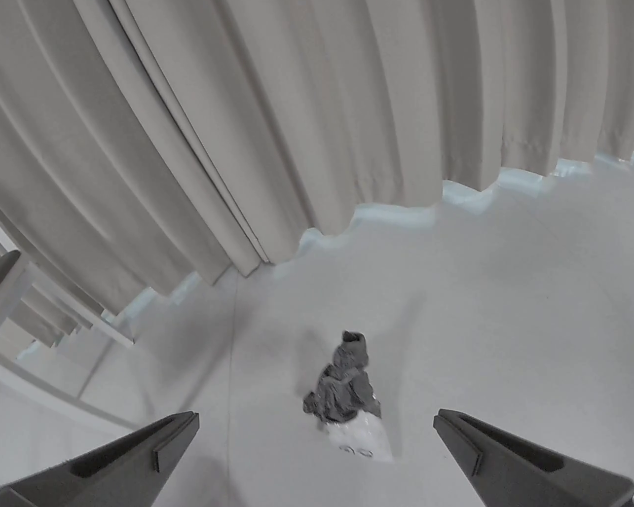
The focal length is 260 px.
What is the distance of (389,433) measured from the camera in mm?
318

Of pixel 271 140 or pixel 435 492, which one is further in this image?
pixel 271 140

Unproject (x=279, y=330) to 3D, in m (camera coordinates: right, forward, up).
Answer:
(-0.080, 0.527, -0.163)

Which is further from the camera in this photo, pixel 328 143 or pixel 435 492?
pixel 328 143

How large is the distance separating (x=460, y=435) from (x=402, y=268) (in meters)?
0.500

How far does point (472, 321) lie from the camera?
0.406 m

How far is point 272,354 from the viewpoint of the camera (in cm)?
48.8

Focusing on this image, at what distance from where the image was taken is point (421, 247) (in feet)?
1.881

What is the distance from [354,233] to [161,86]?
54.3cm

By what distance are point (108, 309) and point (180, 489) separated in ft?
2.159

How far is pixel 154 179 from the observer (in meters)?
0.510

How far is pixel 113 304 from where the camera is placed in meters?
0.718

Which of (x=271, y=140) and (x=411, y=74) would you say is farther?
(x=271, y=140)

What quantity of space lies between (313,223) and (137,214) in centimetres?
47.7

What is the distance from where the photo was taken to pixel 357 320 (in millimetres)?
486

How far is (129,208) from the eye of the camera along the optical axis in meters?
0.584

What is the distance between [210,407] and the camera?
43.3 cm

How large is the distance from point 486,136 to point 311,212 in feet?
1.485

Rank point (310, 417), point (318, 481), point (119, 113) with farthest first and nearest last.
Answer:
point (119, 113) > point (310, 417) > point (318, 481)

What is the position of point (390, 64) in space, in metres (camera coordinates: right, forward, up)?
(0.137, 0.425, 0.361)

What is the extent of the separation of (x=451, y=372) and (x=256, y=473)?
36.5cm

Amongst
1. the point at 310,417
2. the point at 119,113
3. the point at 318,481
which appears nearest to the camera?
the point at 318,481

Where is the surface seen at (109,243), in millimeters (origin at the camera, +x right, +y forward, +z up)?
(-554, 571, 43)
